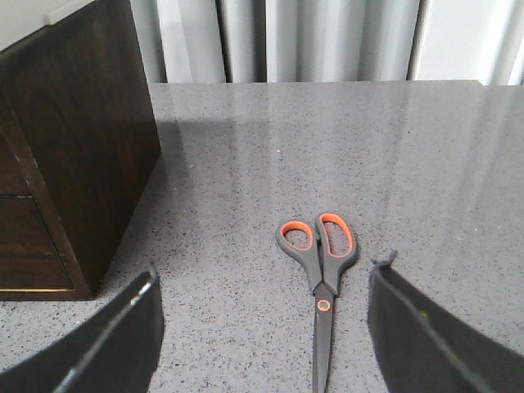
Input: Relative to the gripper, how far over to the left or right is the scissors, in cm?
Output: right by 5.5cm
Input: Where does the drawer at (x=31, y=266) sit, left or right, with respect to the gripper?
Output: left
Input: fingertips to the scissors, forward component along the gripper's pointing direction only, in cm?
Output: 21.9cm
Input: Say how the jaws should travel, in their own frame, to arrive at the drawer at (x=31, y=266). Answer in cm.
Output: left by 18.4cm, down by 10.1cm and forward by 18.4cm
